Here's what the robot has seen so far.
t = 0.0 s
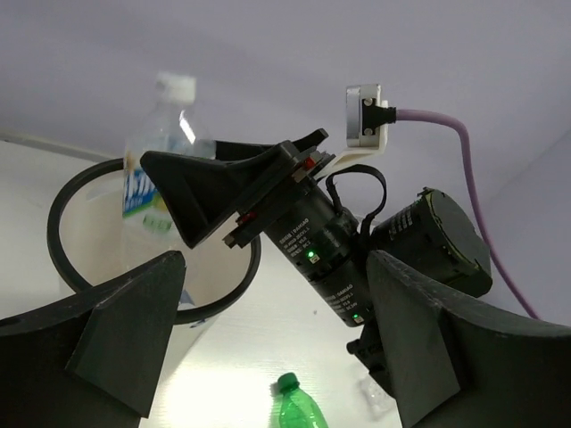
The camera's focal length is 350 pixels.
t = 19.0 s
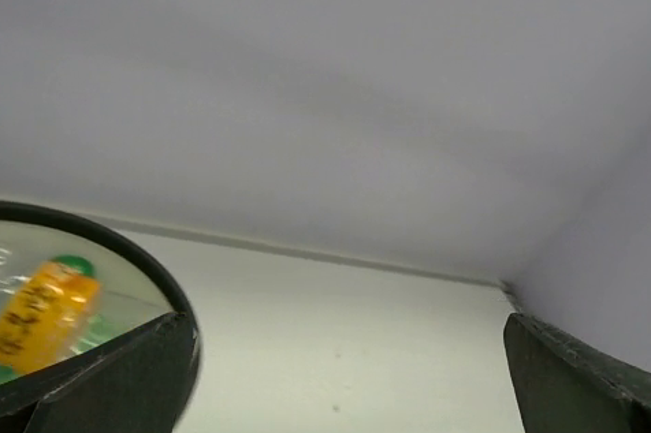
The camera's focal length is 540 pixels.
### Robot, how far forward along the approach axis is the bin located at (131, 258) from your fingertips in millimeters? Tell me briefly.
Roughly 147 millimeters.

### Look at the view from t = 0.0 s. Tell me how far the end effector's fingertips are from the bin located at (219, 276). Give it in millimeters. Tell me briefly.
Estimated at 225 millimeters.

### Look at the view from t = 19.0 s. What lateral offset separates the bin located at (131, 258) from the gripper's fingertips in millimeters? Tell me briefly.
It comes to 151 millimeters left.

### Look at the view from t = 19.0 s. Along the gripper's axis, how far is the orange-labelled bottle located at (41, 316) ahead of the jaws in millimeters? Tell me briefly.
That'd be 58 millimeters.

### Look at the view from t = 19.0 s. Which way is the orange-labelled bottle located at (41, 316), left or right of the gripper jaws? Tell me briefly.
The answer is left.

